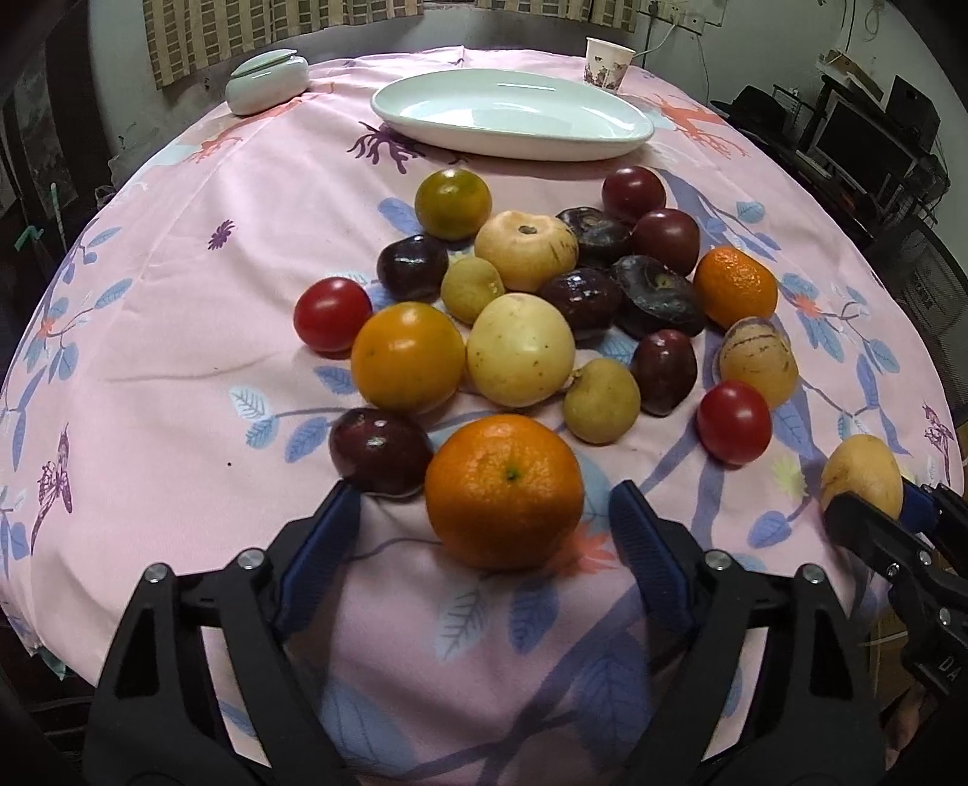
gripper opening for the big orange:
43 millimeters
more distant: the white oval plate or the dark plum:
the white oval plate
